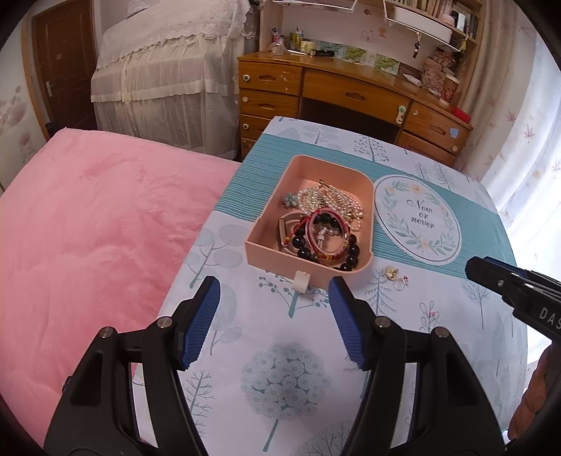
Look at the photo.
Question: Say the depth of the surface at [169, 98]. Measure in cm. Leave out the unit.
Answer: 100.3

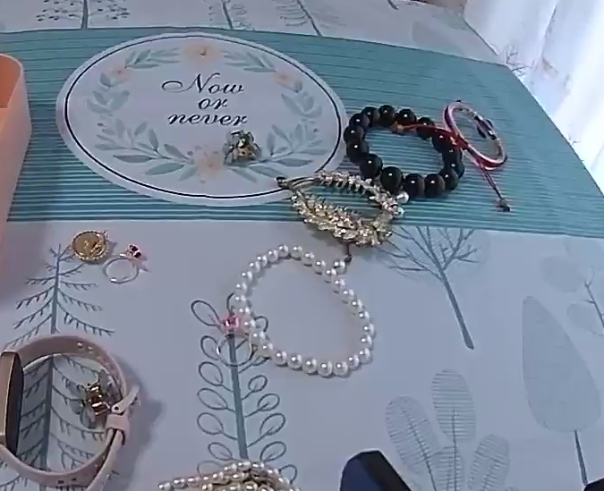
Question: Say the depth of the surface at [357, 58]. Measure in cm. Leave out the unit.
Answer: 47.7

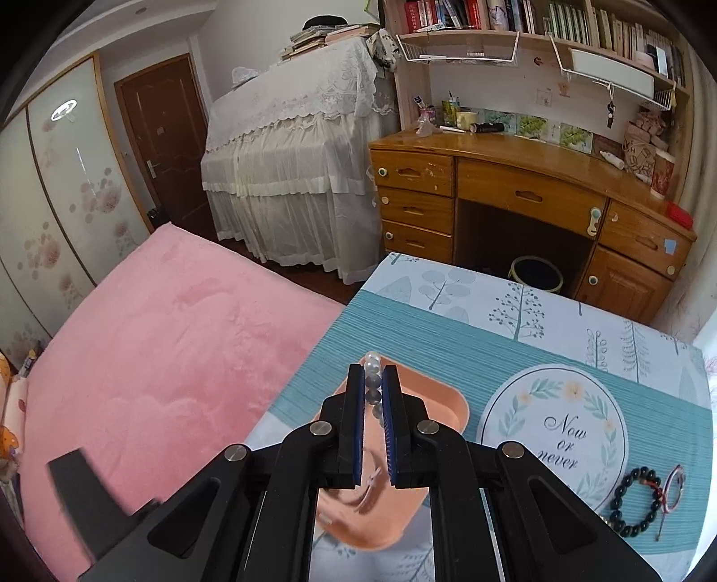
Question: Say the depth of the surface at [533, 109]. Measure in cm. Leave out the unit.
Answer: 85.1

